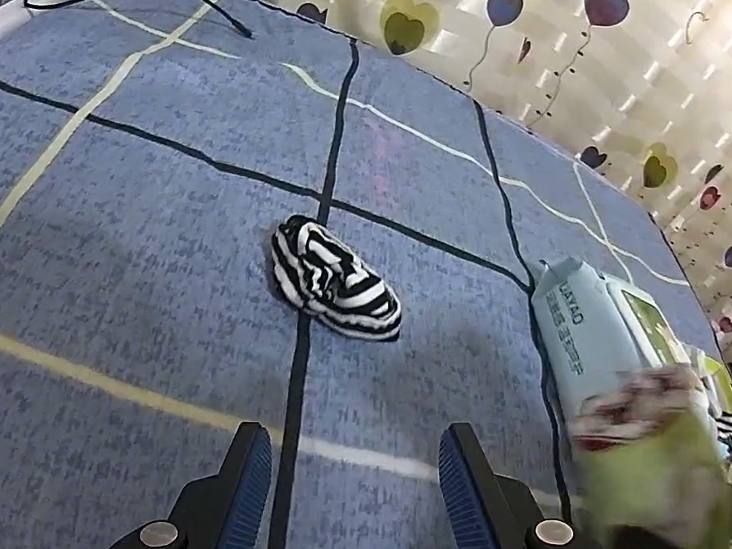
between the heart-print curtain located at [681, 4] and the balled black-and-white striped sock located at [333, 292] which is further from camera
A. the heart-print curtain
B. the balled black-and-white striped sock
A
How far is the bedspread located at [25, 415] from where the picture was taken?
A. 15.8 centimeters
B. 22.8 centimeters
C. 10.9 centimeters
A
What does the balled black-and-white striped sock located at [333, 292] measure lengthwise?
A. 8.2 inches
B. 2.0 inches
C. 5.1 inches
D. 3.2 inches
D
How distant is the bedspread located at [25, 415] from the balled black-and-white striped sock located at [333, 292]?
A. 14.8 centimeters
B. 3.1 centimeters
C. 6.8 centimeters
A
